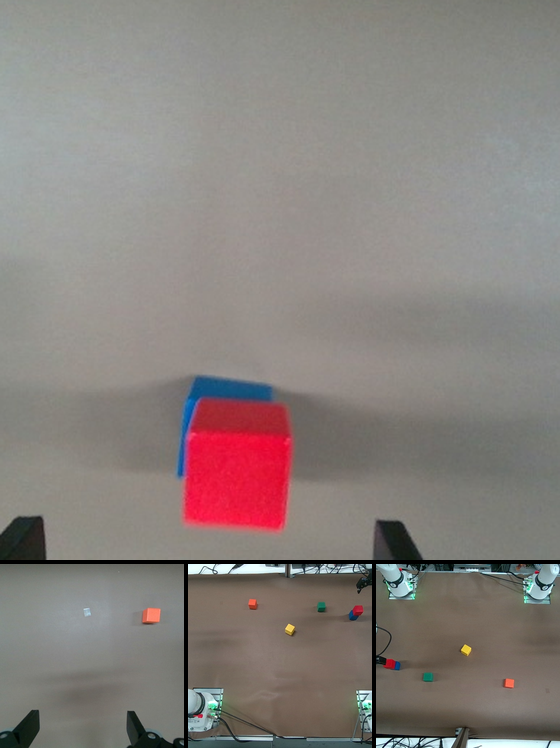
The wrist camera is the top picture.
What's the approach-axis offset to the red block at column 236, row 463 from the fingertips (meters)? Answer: Approximately 0.105m.
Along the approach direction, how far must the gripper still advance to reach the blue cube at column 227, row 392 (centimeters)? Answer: That'd be 18.6cm.
